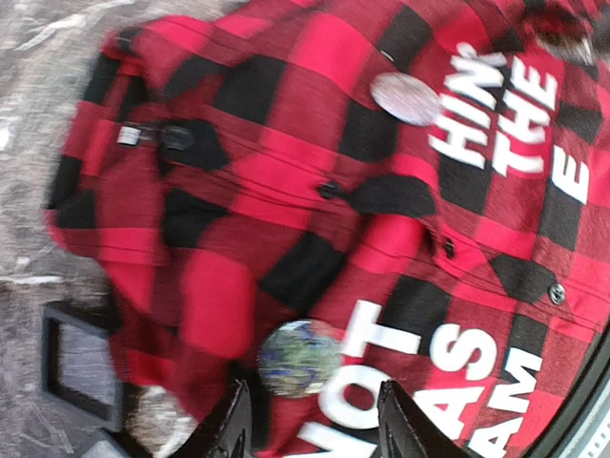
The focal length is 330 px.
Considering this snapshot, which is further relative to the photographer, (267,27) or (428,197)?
(267,27)

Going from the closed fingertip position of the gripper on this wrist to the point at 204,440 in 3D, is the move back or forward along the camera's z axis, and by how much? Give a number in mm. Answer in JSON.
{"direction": "back", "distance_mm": 29}

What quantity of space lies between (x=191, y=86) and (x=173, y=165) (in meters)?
0.040

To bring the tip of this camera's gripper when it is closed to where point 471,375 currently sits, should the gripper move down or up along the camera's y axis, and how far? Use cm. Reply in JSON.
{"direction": "down", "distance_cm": 2.4}

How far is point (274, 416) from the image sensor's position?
0.145 m

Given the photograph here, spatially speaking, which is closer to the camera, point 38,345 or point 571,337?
point 571,337

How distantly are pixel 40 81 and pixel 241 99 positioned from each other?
197 millimetres

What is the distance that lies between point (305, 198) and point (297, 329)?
0.210ft

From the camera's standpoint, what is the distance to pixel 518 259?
161 mm

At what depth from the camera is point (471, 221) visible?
0.170 metres

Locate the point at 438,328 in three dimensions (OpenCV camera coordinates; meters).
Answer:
(0.073, 0.053, 0.156)

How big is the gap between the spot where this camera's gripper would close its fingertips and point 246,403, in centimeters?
1.9

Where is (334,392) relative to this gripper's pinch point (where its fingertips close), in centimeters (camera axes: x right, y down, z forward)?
(1.5, 3.1, 6.2)

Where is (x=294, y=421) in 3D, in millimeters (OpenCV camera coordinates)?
(-3, 99, 148)

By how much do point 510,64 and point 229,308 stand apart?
0.771ft

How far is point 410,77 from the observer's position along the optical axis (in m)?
0.187

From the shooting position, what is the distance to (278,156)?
0.170 metres

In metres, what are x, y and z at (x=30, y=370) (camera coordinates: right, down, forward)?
(-0.208, 0.110, 0.175)

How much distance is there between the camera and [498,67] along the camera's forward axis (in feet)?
0.583

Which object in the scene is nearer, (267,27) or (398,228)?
(398,228)

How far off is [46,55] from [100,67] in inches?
3.74

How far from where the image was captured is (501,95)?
7.08 inches

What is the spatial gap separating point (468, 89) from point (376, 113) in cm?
7.2

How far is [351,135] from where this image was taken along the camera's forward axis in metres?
0.169

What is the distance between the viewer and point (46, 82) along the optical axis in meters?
0.196
